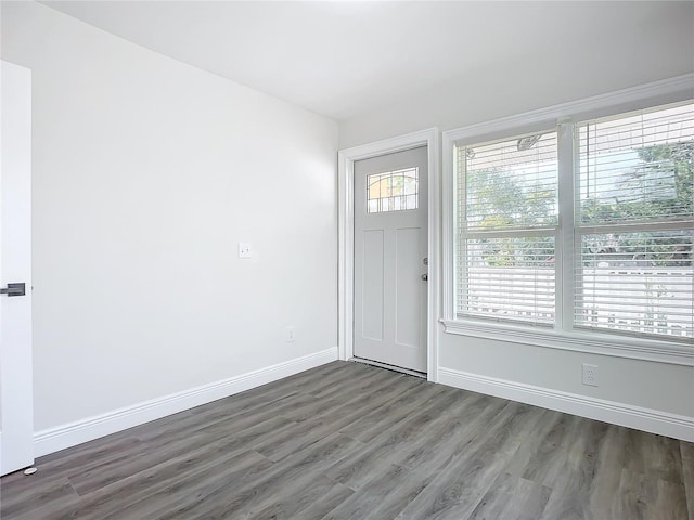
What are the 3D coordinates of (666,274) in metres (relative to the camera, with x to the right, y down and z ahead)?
(1.90, 0.09, 2.27)

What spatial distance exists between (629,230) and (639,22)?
1.25 metres

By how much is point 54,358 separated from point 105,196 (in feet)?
3.19

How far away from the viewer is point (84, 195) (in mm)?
2238

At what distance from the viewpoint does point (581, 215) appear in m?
2.56

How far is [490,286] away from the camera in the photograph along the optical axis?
298 centimetres

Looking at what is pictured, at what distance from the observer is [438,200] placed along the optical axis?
3.18 m

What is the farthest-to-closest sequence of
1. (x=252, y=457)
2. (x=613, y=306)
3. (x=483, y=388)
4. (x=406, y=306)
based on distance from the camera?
(x=406, y=306)
(x=483, y=388)
(x=613, y=306)
(x=252, y=457)

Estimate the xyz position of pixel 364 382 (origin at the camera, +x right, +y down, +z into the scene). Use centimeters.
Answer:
(15, 105, 324)

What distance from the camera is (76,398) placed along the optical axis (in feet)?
7.25

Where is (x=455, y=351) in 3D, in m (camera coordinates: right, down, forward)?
(0.90, 0.75, 3.13)

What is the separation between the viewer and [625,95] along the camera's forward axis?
239cm

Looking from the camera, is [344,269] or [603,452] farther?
[344,269]

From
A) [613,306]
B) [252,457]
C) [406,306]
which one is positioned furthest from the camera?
[406,306]

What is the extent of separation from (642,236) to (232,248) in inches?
110

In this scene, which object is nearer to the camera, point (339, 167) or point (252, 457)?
point (252, 457)

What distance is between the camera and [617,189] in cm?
244

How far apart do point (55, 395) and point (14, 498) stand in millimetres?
539

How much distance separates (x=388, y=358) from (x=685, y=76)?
9.62 feet

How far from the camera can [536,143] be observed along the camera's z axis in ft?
9.09

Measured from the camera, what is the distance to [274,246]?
3.33m

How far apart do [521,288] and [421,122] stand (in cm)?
162
